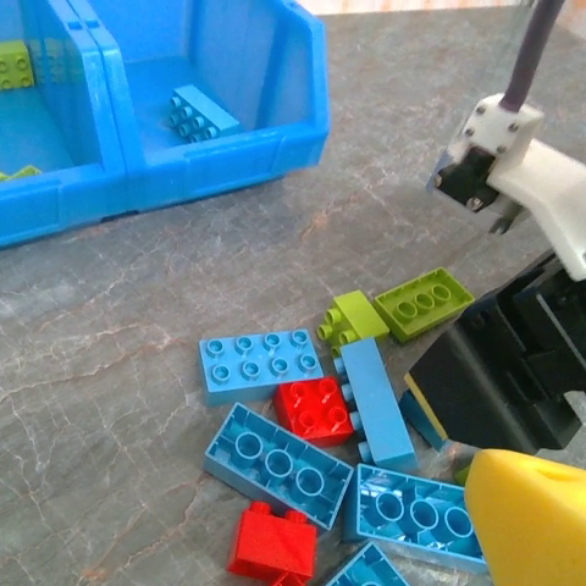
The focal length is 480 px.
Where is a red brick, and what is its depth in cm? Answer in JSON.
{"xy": [272, 545], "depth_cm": 19.5}
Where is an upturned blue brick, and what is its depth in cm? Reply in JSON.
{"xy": [278, 462], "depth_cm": 22.8}
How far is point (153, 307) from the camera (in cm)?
29.7
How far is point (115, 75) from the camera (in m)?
0.268
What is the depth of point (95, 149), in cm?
28.8
